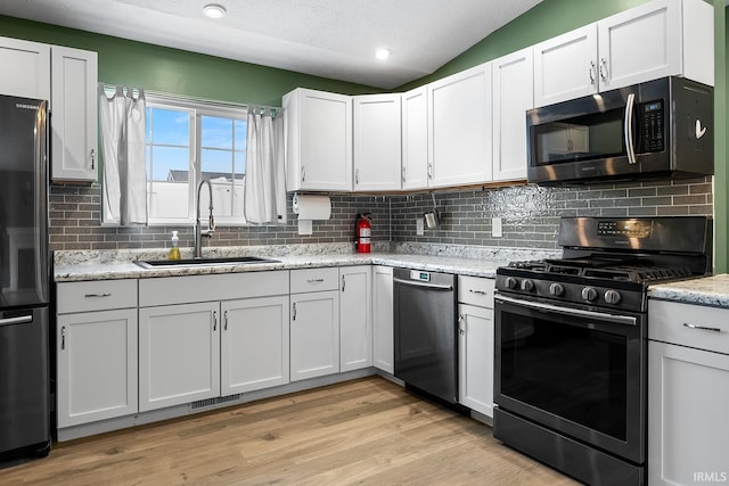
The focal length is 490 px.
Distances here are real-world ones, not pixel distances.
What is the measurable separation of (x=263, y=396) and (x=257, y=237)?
121 cm

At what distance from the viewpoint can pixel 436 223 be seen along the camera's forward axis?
3896 mm

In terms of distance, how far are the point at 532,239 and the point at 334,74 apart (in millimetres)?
2108

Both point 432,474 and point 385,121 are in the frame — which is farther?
point 385,121

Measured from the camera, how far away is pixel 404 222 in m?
4.32

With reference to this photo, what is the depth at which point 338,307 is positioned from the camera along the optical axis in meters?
3.38

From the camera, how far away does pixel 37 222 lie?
7.61 feet

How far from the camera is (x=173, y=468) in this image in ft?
7.49

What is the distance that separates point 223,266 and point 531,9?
2.56m

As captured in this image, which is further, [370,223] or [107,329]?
[370,223]

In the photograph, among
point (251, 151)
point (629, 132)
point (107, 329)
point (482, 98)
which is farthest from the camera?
point (251, 151)

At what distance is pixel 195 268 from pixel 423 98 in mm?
1995

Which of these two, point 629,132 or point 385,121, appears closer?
point 629,132

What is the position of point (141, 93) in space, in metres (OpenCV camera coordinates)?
(-1.47, -0.98, 3.21)

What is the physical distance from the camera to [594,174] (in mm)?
2359

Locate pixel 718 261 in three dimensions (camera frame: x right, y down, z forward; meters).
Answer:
(1.67, 0.09, 2.31)

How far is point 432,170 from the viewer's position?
11.5 ft

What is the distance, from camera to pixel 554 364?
7.32 ft

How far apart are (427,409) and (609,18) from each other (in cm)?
236

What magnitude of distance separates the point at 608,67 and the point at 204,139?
105 inches

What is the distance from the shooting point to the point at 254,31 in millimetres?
3189

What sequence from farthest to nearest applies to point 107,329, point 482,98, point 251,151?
1. point 251,151
2. point 482,98
3. point 107,329

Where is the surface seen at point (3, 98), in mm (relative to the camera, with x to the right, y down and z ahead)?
(-1678, -673, 2268)
